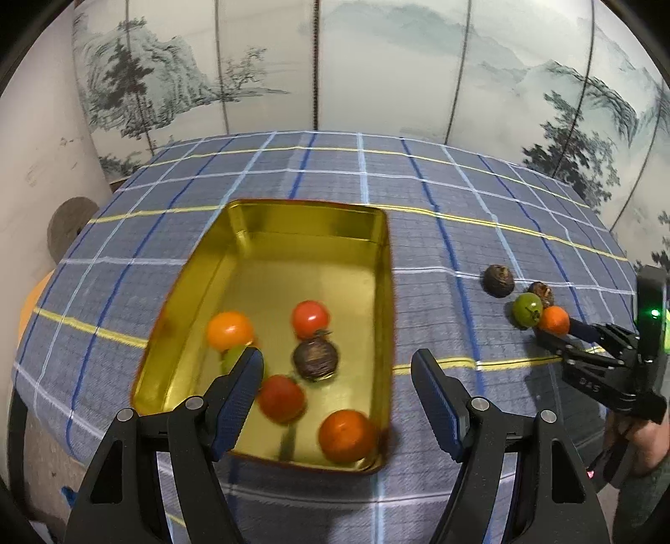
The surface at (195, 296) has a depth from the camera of 8.5 inches.
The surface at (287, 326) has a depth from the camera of 8.8 inches.
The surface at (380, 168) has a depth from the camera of 16.7 inches.
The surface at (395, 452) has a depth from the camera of 6.1 inches.
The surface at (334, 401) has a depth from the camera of 7.2 inches.
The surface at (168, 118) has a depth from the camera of 34.6 inches.
